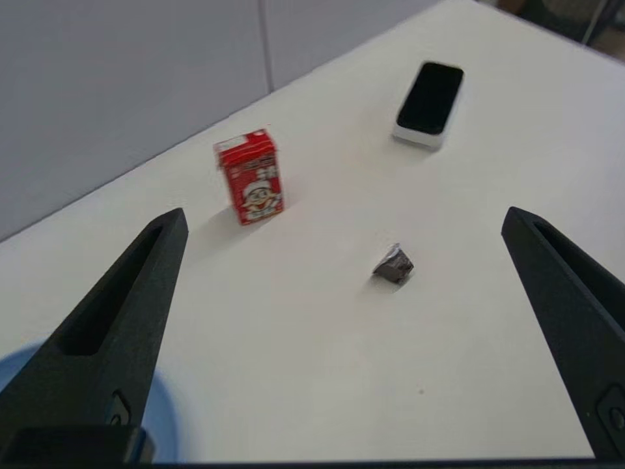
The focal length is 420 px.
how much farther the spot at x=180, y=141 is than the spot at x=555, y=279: 41.5 cm
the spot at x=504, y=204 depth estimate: 43.4 cm
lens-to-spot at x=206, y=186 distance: 46.7 cm
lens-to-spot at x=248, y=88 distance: 53.1 cm
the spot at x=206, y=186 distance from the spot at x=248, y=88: 15.0 cm
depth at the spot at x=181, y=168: 48.5 cm
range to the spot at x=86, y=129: 42.4 cm
